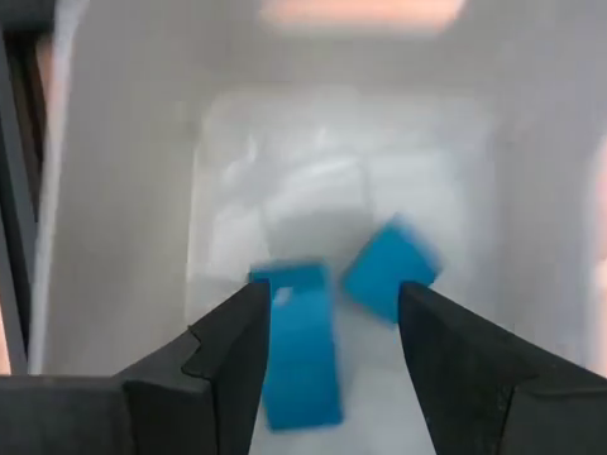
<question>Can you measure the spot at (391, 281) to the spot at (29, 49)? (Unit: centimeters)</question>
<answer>17.4</answer>
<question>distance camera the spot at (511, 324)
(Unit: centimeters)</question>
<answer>15.9</answer>
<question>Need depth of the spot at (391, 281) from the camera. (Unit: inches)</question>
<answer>5.8</answer>
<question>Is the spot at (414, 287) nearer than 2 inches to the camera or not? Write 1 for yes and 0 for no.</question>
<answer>0</answer>
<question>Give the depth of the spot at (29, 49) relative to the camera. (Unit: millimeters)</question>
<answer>166</answer>
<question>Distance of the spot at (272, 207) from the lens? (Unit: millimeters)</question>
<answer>169</answer>
